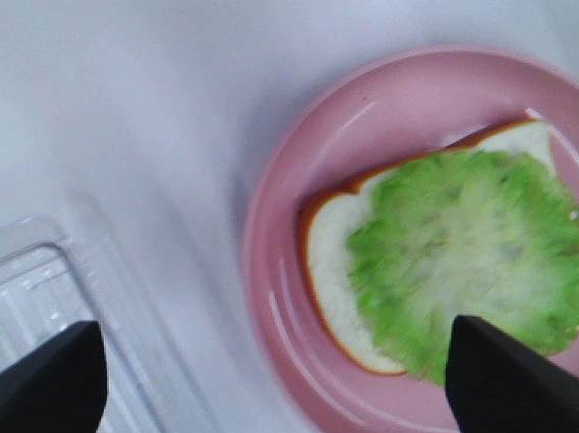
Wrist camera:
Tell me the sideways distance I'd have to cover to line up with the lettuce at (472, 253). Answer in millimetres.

My estimate is 92 millimetres right.

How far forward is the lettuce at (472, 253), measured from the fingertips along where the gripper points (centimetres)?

That'd be 10.8 centimetres.

